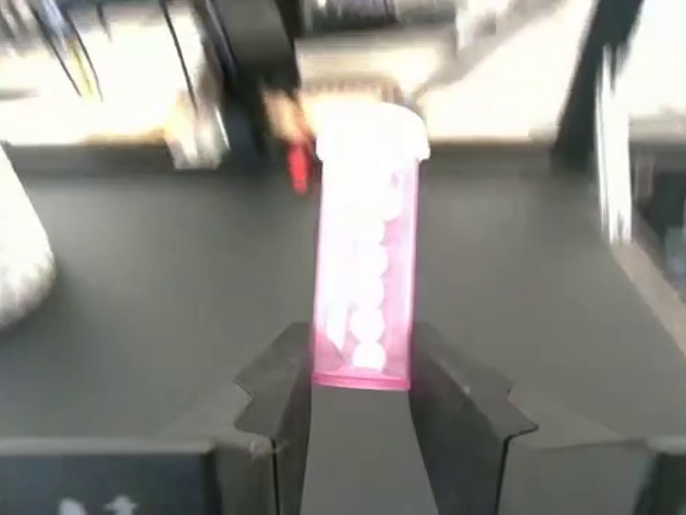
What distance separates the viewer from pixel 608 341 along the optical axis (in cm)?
32.4

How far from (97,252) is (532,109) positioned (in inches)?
19.39

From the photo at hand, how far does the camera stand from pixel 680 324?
0.336 meters

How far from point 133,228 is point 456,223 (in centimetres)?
29.6

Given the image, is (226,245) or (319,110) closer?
(226,245)

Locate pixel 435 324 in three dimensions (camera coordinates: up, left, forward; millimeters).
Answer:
(-47, -65, 334)

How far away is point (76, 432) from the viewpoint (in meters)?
0.269

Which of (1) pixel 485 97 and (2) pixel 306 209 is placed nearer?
(2) pixel 306 209

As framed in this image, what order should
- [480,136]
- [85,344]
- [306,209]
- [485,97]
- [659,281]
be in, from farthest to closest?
[485,97] → [480,136] → [306,209] → [659,281] → [85,344]

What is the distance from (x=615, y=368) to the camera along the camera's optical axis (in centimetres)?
30.7

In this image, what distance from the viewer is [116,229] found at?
0.419 m

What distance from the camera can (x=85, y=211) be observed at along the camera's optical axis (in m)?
0.440

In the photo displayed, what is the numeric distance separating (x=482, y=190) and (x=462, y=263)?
0.113 m

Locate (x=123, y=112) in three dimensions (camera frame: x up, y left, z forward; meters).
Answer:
(0.189, 0.286, 0.586)

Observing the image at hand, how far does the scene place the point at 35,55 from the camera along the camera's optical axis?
118.11 inches

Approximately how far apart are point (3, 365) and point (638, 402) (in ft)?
1.362

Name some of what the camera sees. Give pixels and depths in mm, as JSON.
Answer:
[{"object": "pink bottle", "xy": [363, 256], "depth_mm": 99}]

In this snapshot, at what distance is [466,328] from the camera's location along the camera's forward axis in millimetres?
331
